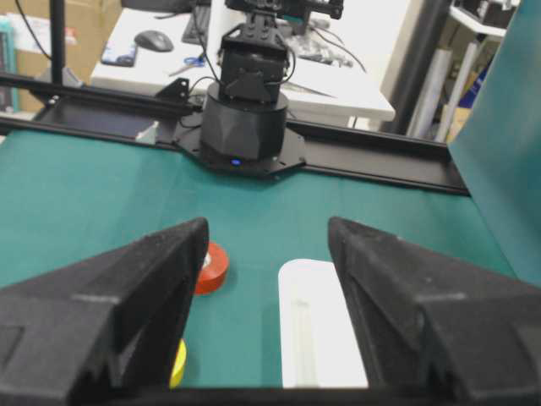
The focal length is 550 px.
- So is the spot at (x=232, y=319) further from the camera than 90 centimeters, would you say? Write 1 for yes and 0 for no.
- 0
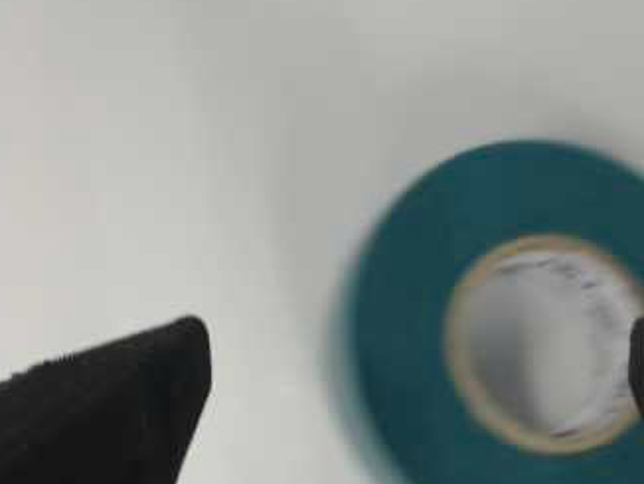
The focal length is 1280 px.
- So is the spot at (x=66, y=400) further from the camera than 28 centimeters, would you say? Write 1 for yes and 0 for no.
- 0
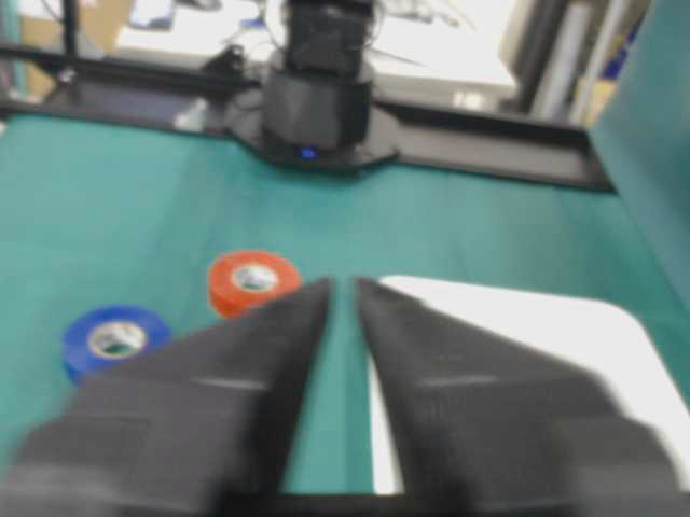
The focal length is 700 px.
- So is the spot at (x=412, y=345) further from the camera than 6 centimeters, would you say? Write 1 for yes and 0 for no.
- 1
